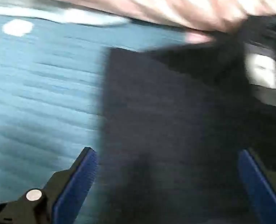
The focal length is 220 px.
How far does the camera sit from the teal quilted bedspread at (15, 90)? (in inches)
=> 10.9 in
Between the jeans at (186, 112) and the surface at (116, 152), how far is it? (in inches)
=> 3.7 in
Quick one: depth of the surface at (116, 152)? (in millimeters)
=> 235 mm
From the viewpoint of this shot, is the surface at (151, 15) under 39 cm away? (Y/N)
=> Y
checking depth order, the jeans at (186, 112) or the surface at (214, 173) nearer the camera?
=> the surface at (214, 173)
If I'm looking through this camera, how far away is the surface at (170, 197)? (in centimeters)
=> 20.7 cm
